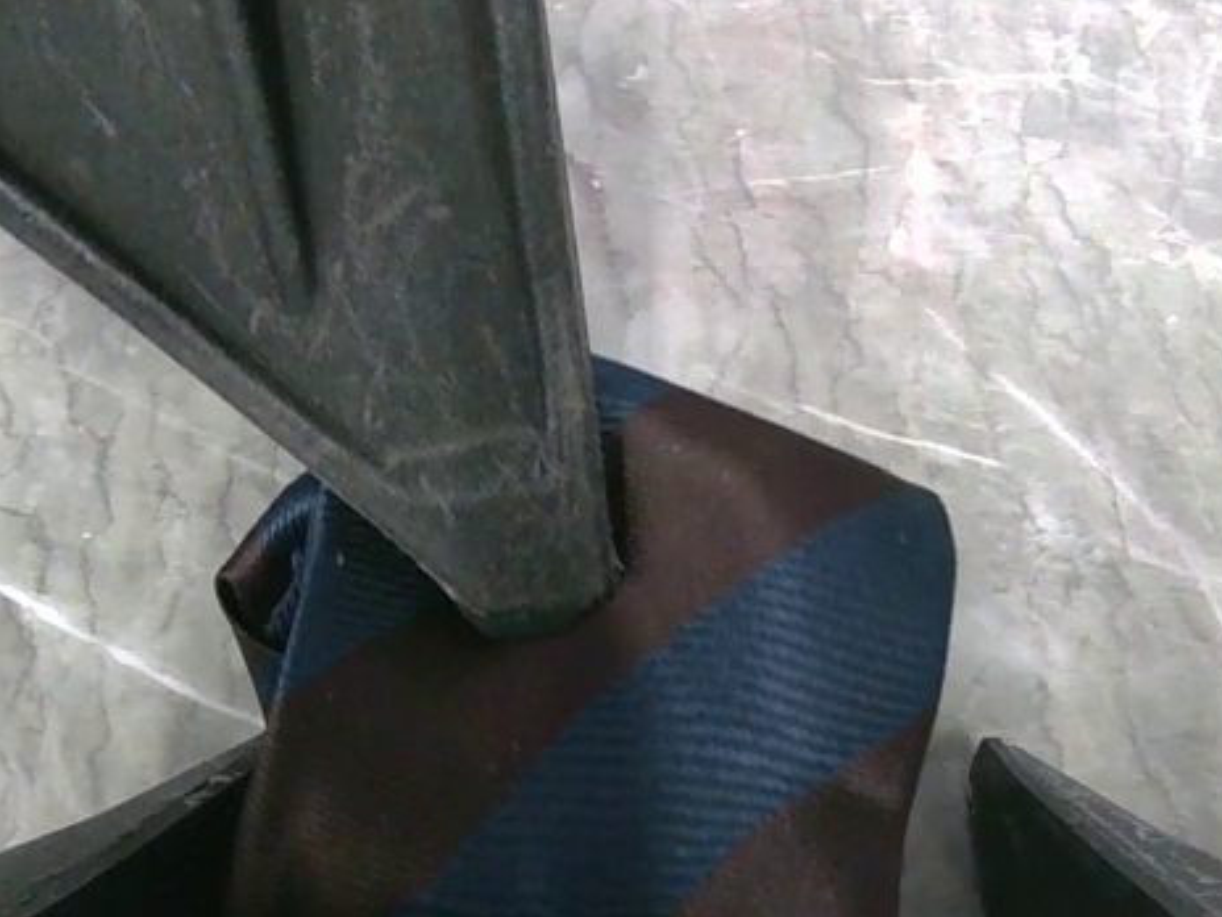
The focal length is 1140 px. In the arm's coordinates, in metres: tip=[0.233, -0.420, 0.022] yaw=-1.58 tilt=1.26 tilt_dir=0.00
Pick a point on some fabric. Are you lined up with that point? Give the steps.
Fabric: pixel (562, 899)
Where the gripper would land, going straight down: (640, 765)
Offset right in the picture ≈ -0.003 m
Offset up in the picture ≈ -0.025 m
Picture right, in the arm's axes = (cos(yaw), sin(yaw)) = (cos(-1.58), sin(-1.58)) = (-0.009, -1.000)
Picture up, in the arm's axes = (-sin(yaw), cos(yaw)) = (1.000, -0.009)
Move = offset right · picture right + offset up · picture up = -0.003 · (-0.009, -1.000) + (-0.025) · (1.000, -0.009) = (-0.025, 0.003) m
Goal = tip + move = (0.233, -0.420) + (-0.025, 0.003) = (0.208, -0.417) m
Distance to move = √((-0.025)² + 0.003²) = 0.025 m
Lined up (within 0.02 m)? 0.025 ≥ 0.02, so no
